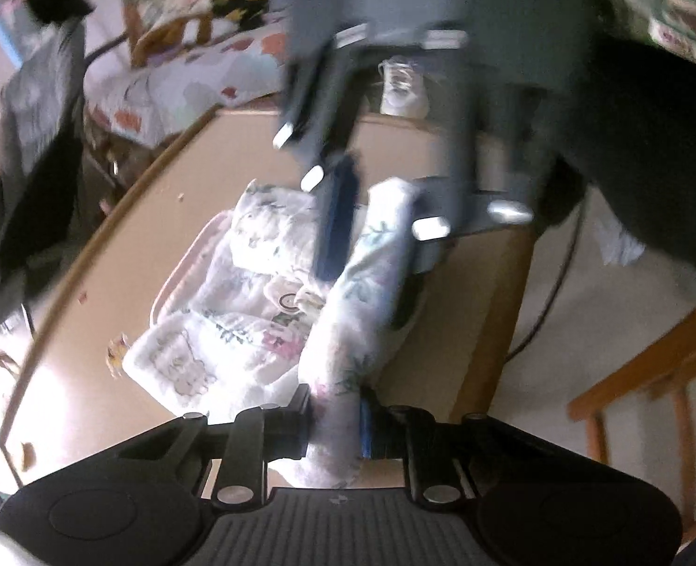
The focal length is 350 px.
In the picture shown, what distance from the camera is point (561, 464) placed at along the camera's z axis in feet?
0.200

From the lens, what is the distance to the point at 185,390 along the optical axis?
19.9cm

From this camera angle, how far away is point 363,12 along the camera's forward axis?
104 mm

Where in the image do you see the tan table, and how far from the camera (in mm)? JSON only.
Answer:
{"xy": [111, 266], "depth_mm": 297}

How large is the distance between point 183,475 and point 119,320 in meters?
0.251

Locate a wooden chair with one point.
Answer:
(648, 373)

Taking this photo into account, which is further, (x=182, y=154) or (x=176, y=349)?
(x=182, y=154)

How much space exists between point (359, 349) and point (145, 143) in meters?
1.174

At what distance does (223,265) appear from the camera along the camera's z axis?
245 millimetres

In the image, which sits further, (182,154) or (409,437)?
(182,154)

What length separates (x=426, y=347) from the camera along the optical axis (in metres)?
0.198

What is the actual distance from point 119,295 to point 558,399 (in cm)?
73.5

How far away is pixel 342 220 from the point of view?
0.483ft

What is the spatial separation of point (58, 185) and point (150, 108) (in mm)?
428

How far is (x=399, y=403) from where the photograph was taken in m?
0.184

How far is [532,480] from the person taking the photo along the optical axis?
0.191ft

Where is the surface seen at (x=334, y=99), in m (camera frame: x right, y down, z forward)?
(-0.005, -0.073, 0.126)

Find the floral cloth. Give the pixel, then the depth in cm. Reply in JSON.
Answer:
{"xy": [270, 312], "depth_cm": 21.9}

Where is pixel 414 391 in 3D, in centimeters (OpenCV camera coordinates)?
(3.7, 5.9, 18.6)

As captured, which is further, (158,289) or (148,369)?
(158,289)
